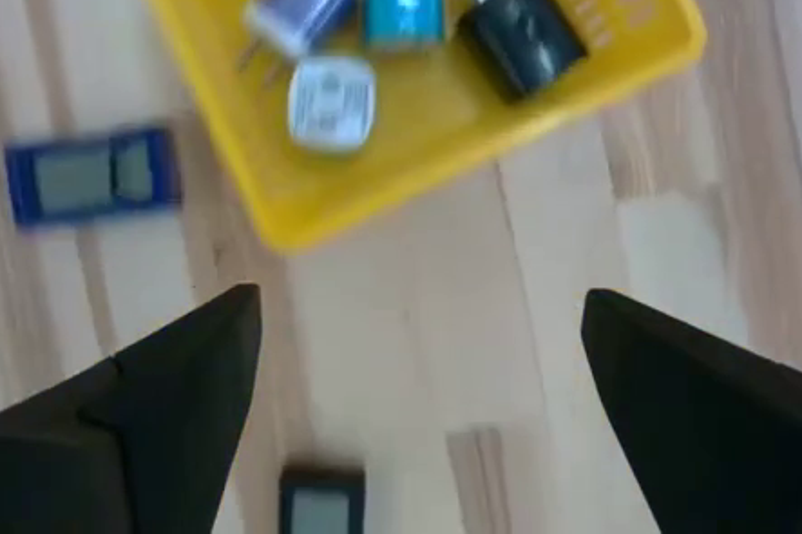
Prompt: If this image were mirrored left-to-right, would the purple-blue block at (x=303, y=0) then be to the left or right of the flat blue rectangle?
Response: left

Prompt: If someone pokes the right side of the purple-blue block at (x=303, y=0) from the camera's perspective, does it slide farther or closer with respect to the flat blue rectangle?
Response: closer

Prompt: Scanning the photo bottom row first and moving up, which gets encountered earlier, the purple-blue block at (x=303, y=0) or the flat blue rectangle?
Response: the flat blue rectangle

